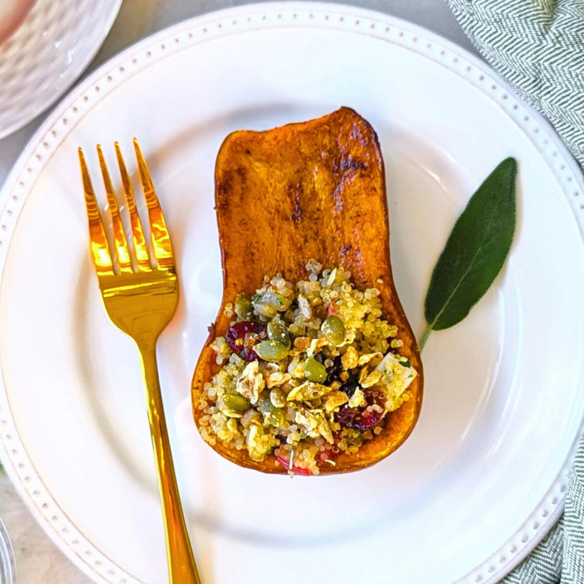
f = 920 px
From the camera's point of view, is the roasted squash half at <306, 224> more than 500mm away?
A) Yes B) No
B
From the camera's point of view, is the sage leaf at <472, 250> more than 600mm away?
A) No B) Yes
A
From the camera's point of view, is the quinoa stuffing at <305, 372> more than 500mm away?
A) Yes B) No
B
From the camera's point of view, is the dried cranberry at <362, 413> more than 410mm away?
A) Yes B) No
B
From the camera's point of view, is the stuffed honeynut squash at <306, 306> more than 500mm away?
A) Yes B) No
B
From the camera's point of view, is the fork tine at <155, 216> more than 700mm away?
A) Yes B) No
B
